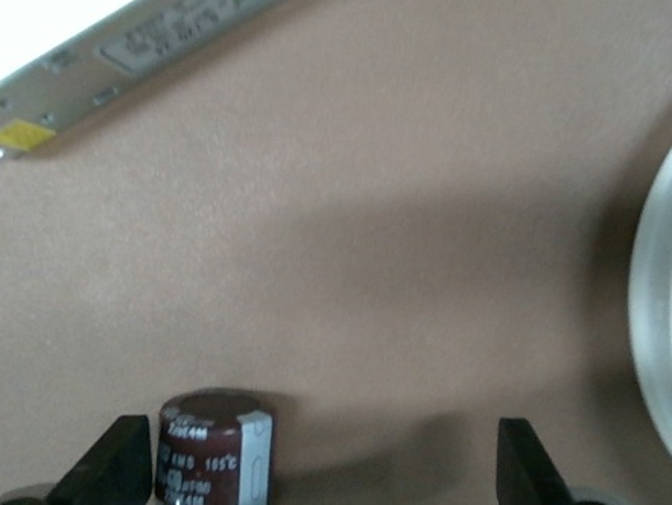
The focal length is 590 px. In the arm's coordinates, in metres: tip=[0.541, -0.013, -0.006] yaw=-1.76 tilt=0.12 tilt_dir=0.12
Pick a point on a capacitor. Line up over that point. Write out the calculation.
Capacitor: pixel (212, 493)
Going straight down, the gripper lands at: (324, 448)
Error right in the image ≈ -0.023 m
Error up in the image ≈ 0.000 m
Image right, in the arm's axes = (cos(yaw), sin(yaw)) = (cos(-1.76), sin(-1.76)) = (-0.188, -0.982)
Image up, in the arm's axes = (-sin(yaw), cos(yaw)) = (0.982, -0.188)
Move = error right * image right + error up * image up = -0.023 * (-0.188, -0.982) + 0.000 * (0.982, -0.188) = (0.004, 0.023) m
Target = tip + move = (0.541, -0.013) + (0.004, 0.023) = (0.545, 0.010) m
Distance to move = sqrt(0.004^2 + 0.023^2) = 0.023 m
Lined up before the move (within 0.02 m)? 0.023 >= 0.02, so no
